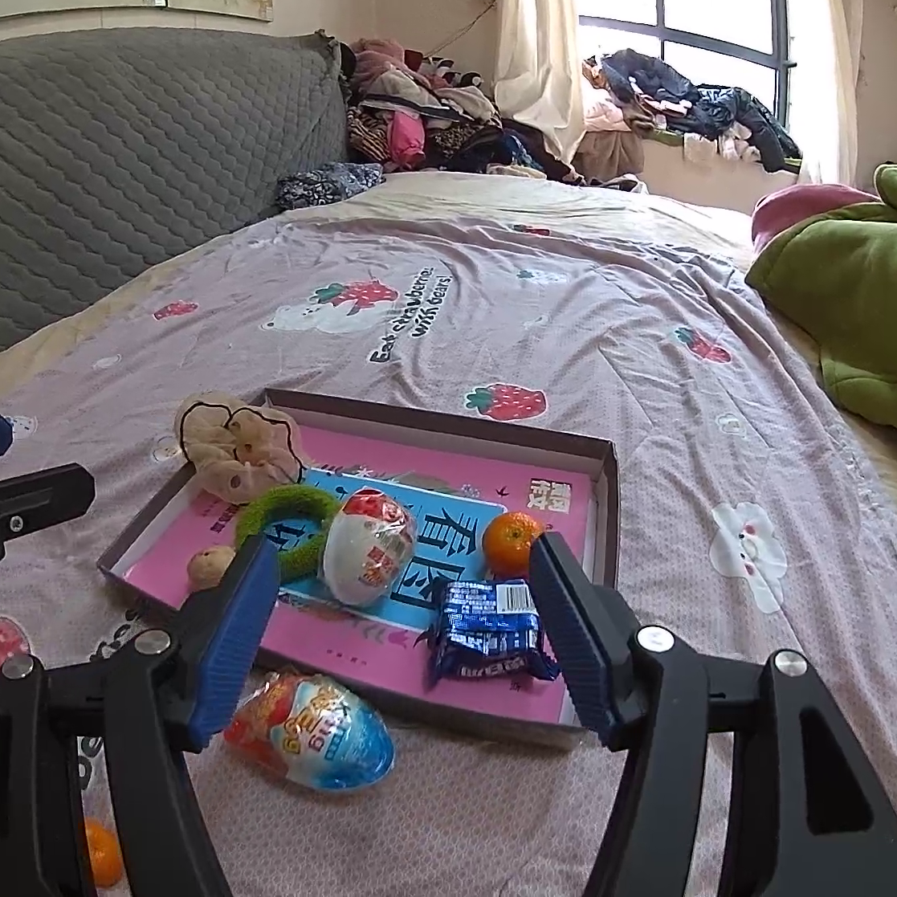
(1) If you average the pixel positions of the orange at <507, 540> and the plastic-wrapped egg-shaped toy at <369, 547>, is the result to the right or left of the plastic-wrapped egg-shaped toy?
Solution: right
(2) In 'from the camera, the plastic-wrapped egg-shaped toy is on the ___ of the orange at <507, 540>', which option is incorrect, right or left?
Solution: right
(3) Which image half, left or right, should the arm drop a lid in so it is on the other side from the part of the grey quilted headboard at <204, 119>?
Solution: right
(4) With the camera held level facing south, which way from centre lies the grey quilted headboard at <204, 119>, east or west?
Solution: east
